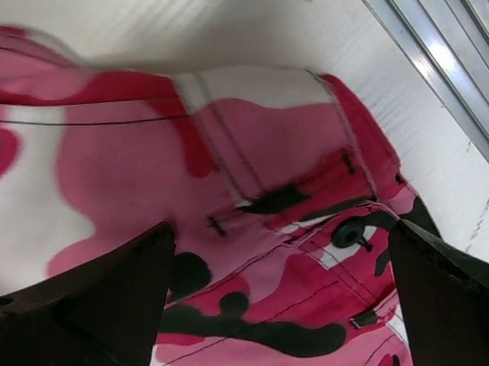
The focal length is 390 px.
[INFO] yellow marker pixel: Yellow marker not visible
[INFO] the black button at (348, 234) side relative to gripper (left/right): Right
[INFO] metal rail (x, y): (456, 59)
